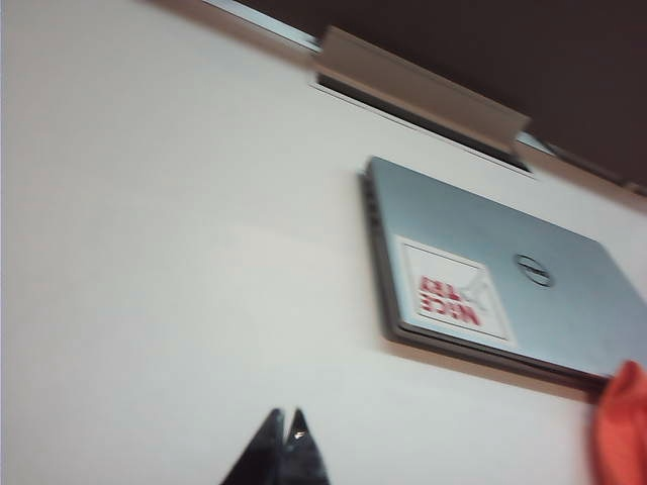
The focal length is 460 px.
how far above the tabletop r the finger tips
I'd estimate 12.2 cm.
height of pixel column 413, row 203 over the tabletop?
Its height is 2.2 cm.
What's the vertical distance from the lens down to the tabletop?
It's 20.7 cm up.
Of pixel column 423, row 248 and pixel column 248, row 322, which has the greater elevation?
It's pixel column 423, row 248.
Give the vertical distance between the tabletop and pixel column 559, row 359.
It's 2.0 cm up.
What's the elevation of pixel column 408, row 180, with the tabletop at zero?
Its height is 2.2 cm.
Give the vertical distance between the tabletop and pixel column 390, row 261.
It's 1.9 cm up.
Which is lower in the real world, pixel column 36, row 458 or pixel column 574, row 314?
Pixel column 36, row 458 is lower.
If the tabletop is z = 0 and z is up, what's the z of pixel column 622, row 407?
It's 1.7 cm up.
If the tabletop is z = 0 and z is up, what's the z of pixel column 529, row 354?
It's 2.0 cm up.
